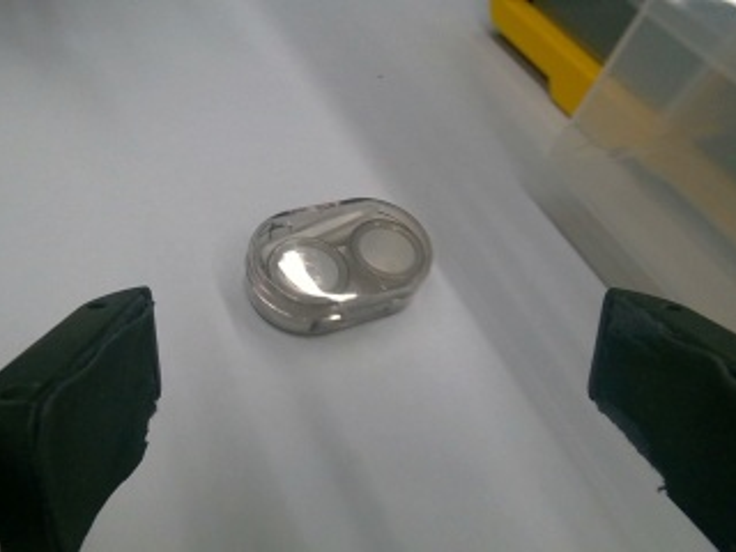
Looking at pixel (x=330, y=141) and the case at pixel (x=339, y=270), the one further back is pixel (x=330, y=141).
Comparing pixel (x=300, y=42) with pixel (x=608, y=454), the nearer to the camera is pixel (x=608, y=454).
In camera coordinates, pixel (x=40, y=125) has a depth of seven inches.
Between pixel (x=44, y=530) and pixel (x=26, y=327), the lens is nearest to pixel (x=44, y=530).
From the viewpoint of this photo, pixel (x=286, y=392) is six inches away.
